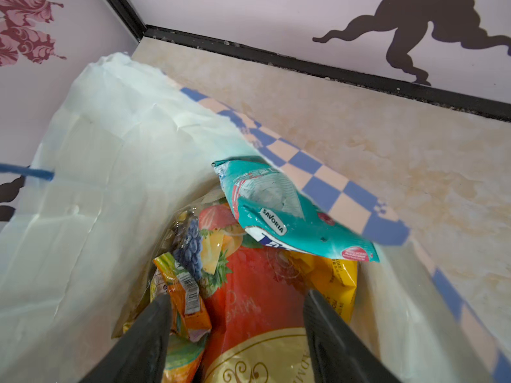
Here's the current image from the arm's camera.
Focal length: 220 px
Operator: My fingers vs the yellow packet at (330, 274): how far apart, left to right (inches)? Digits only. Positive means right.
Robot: 3.4
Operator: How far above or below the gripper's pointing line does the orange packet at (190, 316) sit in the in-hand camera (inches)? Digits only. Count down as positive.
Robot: 3.6
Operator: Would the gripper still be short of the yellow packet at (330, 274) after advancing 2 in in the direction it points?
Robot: Yes
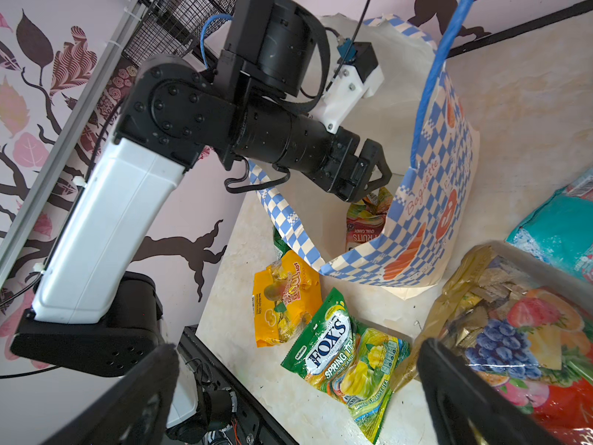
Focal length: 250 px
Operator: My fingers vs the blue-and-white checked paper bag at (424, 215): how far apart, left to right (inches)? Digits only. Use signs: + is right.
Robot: 4.3
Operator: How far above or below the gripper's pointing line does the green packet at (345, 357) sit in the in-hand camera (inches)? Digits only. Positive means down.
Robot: 10.7
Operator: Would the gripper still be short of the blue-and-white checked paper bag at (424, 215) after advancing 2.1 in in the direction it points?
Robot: Yes
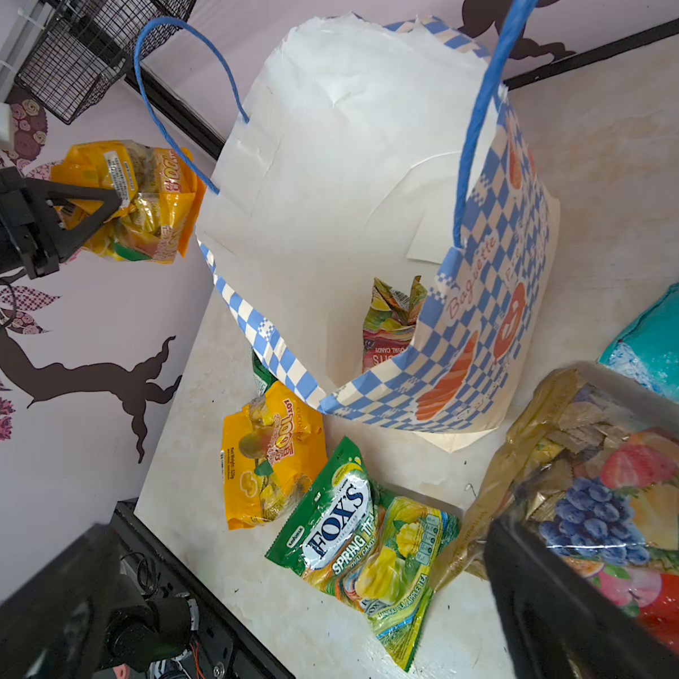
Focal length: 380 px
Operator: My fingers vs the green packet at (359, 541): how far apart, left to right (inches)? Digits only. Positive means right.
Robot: 2.2
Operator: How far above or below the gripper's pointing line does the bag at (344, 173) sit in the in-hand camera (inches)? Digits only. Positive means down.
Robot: -1.5
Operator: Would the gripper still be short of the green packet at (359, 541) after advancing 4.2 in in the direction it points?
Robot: Yes
